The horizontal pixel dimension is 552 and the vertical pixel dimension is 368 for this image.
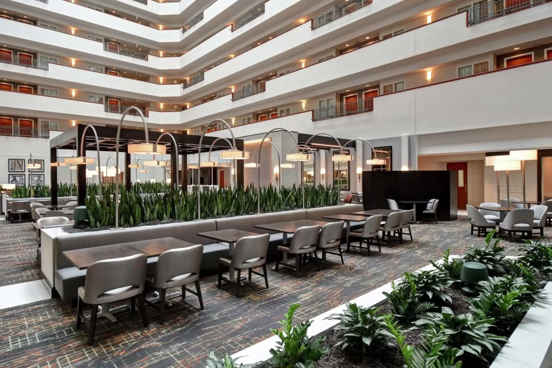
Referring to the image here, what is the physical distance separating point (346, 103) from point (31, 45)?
18689mm

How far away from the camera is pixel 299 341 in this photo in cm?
223

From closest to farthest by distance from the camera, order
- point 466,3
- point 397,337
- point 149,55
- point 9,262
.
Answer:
1. point 397,337
2. point 9,262
3. point 466,3
4. point 149,55

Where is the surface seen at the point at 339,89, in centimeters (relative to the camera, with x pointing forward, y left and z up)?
(1656, -313, 462)

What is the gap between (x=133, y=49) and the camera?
982 inches

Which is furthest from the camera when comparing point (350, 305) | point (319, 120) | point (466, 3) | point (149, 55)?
point (149, 55)

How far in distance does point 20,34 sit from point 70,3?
12.1ft

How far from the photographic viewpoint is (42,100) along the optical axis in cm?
1915

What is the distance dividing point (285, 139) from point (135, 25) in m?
16.5

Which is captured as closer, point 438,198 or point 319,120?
point 438,198

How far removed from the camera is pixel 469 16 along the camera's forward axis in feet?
39.4

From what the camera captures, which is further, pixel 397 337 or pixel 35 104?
pixel 35 104

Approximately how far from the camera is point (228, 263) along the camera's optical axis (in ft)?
14.4

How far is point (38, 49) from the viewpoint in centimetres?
1996

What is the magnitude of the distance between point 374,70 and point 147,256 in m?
13.7

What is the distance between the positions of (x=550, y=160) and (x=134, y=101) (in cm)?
2519

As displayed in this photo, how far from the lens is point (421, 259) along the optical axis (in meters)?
6.27

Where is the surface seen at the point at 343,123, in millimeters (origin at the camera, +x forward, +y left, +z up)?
(15449, -3096, 2787)

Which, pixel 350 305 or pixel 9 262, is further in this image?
pixel 9 262

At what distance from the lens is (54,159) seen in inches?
414

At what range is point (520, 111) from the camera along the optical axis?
10.5m

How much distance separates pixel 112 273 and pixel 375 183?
35.5 ft

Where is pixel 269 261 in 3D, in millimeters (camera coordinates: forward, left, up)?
(6217, 125, -1507)
